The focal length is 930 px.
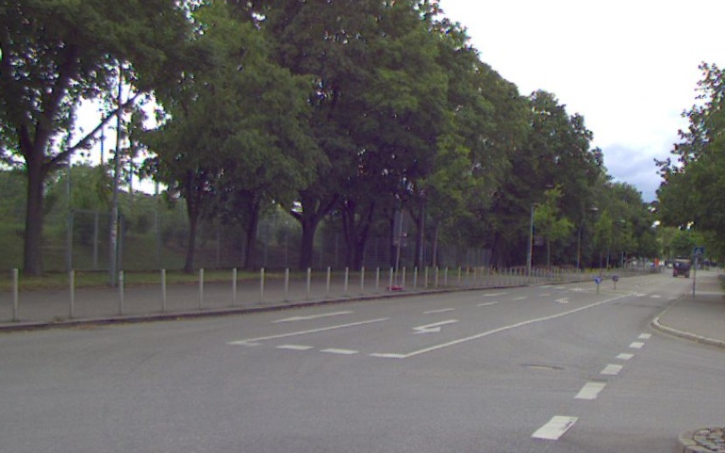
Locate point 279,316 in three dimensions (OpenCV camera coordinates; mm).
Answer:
(-1833, 1925, 20399)

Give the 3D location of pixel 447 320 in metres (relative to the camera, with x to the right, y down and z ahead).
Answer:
(2.02, 2.15, 21.80)

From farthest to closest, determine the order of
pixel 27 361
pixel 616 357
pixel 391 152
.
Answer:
pixel 391 152
pixel 616 357
pixel 27 361

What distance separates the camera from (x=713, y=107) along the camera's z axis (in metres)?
40.4

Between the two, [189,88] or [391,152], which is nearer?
[189,88]

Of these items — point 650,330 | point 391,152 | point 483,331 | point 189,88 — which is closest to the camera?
point 483,331

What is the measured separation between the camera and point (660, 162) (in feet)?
144

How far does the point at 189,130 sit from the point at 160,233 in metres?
8.81

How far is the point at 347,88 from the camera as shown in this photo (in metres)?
41.5

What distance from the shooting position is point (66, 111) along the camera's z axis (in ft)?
104

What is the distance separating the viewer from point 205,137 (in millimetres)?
31983

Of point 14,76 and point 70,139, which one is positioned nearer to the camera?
point 14,76

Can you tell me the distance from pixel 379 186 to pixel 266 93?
66.1 feet

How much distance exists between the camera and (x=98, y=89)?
30001mm

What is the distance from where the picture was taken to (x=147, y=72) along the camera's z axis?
3107 centimetres

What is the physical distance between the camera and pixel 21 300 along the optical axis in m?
19.9

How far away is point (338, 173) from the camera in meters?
47.8

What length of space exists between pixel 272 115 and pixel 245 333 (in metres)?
18.7

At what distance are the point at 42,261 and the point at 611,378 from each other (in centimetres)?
2318

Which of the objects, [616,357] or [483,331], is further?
[483,331]

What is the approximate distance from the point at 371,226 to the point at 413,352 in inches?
2133

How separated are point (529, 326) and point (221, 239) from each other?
1098 inches

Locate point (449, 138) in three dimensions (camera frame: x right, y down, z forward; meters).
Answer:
(4.21, -4.04, 45.03)
